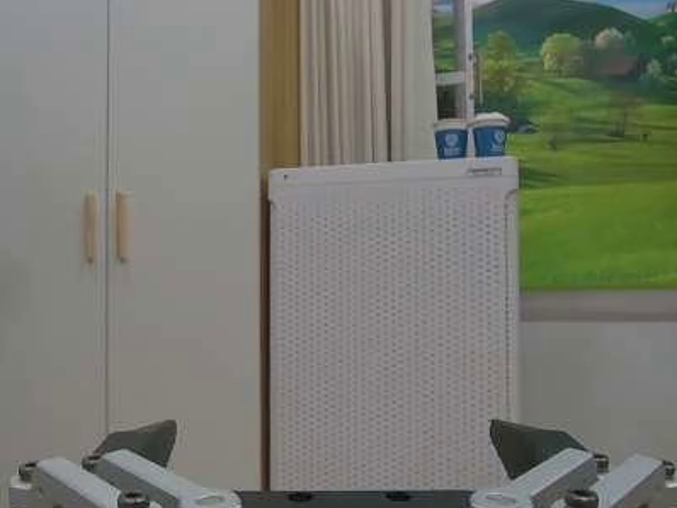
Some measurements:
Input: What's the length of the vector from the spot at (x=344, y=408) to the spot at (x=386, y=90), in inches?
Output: approx. 34.3 in
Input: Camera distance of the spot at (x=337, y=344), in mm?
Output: approx. 1459 mm
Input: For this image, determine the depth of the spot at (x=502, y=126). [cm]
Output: approx. 151.7 cm
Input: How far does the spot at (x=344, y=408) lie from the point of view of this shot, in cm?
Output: approx. 144.7 cm
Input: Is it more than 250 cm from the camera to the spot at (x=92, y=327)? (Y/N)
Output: N
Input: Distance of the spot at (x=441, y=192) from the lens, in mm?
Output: approx. 1430 mm
